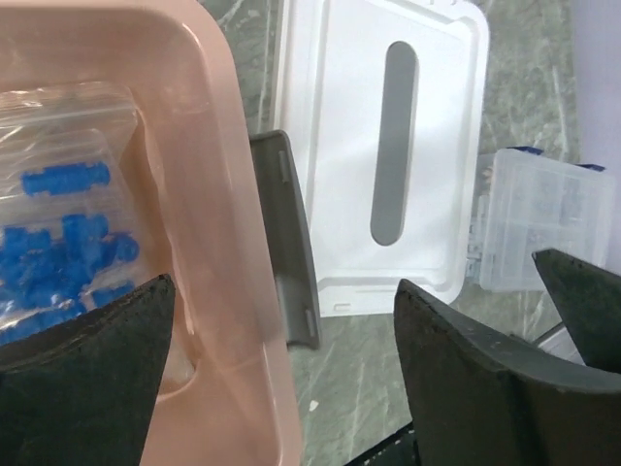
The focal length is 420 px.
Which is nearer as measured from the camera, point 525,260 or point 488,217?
point 488,217

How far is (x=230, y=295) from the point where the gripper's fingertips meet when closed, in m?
0.044

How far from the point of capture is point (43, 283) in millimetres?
178

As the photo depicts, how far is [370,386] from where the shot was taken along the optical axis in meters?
0.388

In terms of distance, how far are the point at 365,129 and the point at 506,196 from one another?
6.40 inches

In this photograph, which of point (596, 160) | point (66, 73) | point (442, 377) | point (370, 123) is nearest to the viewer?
point (442, 377)

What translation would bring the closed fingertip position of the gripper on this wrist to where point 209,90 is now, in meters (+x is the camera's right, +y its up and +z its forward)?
(-0.027, 0.069, 0.000)

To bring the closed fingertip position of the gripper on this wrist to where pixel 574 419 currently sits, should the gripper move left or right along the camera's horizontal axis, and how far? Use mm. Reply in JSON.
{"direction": "right", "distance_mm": 42}

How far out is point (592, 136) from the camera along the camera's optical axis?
55.1cm

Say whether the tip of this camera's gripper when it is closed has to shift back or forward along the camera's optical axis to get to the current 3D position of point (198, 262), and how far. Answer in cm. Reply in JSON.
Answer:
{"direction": "forward", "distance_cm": 6.9}

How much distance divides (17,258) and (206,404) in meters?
0.121

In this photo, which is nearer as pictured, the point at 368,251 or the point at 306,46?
the point at 306,46

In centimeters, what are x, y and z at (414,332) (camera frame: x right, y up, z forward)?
(3.0, -2.9, 12.0)

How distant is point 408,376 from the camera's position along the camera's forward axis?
0.417 feet

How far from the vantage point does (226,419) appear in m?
0.212

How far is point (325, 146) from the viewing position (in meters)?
0.325

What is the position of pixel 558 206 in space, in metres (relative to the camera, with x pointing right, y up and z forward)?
(0.256, 0.028, 0.435)

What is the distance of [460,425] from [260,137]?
13.6 centimetres

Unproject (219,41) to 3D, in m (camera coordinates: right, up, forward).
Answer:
(-0.032, 0.068, 0.148)

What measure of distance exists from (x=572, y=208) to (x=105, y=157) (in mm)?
453

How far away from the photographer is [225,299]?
0.192 meters

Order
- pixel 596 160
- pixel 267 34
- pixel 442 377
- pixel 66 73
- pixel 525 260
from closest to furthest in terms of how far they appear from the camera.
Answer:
pixel 442 377 < pixel 66 73 < pixel 267 34 < pixel 525 260 < pixel 596 160

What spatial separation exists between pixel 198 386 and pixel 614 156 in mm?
579

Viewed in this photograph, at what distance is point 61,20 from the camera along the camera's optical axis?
13.3cm

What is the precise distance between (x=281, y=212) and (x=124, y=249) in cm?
7.7

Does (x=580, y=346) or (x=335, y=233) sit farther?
(x=335, y=233)

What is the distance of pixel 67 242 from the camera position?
182mm
